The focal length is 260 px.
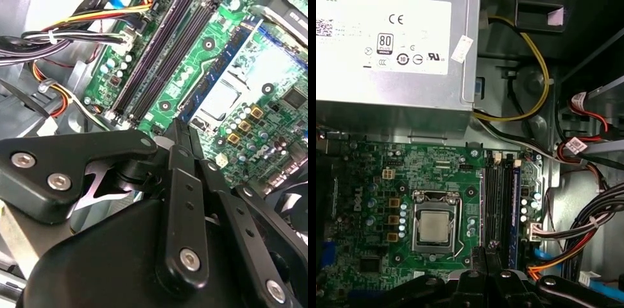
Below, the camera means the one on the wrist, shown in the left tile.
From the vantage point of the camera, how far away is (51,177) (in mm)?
75

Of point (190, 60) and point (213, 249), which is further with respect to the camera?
point (190, 60)

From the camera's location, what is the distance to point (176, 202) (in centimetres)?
8.3

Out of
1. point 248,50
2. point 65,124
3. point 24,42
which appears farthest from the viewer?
point 65,124

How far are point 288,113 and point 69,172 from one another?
0.829 ft

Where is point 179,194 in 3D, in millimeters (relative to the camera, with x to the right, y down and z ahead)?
(9, 14, 88)

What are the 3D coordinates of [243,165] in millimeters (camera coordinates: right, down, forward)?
(107, 14, 301)

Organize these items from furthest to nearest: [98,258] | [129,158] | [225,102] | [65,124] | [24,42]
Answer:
[65,124] > [225,102] > [24,42] > [129,158] > [98,258]

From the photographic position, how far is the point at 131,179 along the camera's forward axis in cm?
11.5

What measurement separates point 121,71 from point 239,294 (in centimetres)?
22.3

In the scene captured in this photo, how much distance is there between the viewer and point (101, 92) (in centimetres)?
27.4

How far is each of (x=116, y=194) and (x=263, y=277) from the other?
0.066 meters

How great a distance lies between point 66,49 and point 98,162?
0.221 m

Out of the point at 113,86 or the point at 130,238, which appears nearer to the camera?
the point at 130,238

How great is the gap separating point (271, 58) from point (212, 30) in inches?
2.46

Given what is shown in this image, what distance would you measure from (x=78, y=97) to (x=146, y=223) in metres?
0.236

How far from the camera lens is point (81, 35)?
0.197 meters

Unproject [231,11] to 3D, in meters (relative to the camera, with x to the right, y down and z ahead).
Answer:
(0.069, -0.126, 0.220)

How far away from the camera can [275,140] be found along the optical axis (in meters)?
0.281

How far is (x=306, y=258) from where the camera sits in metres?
0.091

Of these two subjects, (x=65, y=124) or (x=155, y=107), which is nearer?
(x=155, y=107)

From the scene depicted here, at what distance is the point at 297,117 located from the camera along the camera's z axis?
0.263m

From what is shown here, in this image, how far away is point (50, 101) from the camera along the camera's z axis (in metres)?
0.248
